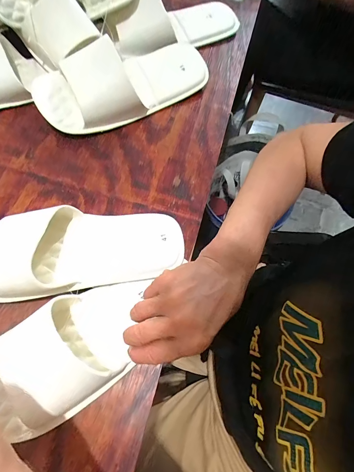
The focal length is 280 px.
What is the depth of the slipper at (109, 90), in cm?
39.9
